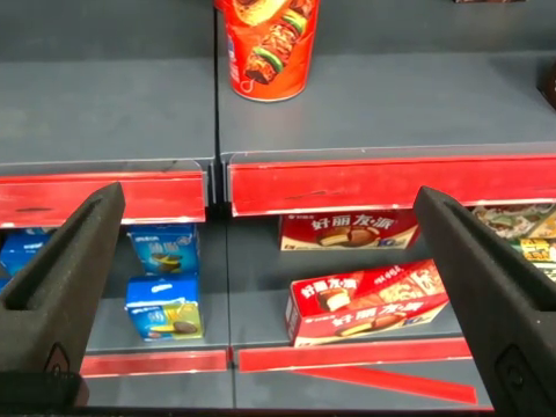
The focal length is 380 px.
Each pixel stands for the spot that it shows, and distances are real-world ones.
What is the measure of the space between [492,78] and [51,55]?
437 mm

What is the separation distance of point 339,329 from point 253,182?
1.069 ft

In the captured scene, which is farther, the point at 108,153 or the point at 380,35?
the point at 380,35

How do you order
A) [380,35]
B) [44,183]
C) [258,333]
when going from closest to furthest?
[44,183], [380,35], [258,333]

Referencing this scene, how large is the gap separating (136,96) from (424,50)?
303mm

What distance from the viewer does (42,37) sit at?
373mm

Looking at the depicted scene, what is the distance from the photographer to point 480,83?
38.5 cm

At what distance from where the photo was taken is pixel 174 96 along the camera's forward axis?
1.108ft

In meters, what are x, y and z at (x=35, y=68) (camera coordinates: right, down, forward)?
(-0.231, -0.133, 0.343)

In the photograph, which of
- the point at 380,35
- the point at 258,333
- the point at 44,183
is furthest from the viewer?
the point at 258,333

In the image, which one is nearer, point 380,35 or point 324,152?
point 324,152

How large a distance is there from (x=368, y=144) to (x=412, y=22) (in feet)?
0.701

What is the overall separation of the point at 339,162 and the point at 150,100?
176mm

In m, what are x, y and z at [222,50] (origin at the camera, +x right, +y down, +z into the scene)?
(-0.057, -0.164, 0.390)

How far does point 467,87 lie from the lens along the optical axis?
38.1 cm

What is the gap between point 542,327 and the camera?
79mm

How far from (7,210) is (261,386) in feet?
1.462

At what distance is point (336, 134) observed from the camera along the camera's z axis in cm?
33.4

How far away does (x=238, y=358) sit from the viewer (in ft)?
1.854

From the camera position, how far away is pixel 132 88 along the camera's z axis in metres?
0.338

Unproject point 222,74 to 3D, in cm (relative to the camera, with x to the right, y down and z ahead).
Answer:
(-5.3, -13.0, 36.7)

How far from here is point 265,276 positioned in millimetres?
626

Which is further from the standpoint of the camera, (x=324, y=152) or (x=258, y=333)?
(x=258, y=333)
